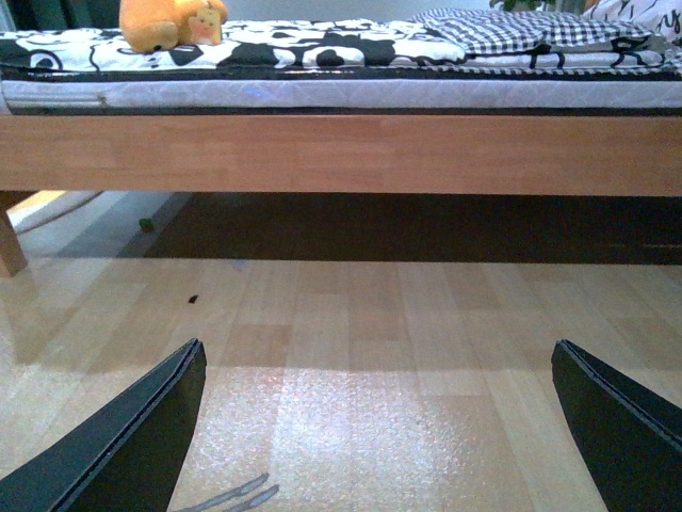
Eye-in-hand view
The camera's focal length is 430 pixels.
Query: Report the depth value at the spot at pixel (376, 431). Answer in cm. Number only.
Result: 71.6
Query: Judging from the image, how far is the spot at pixel (492, 75) from the spot at pixel (313, 302)? Answer in cm. Number only.
Result: 62.9
Query: What's the range from the camera to the spot at pixel (508, 425)? Answer in cm. Number only.
Result: 72.5
Query: What's the depth to the spot at pixel (601, 102)? Answer in cm. Number only.
Result: 84.5
Query: Camera distance of the spot at pixel (492, 75)? Answer in cm. Number only.
Result: 84.3
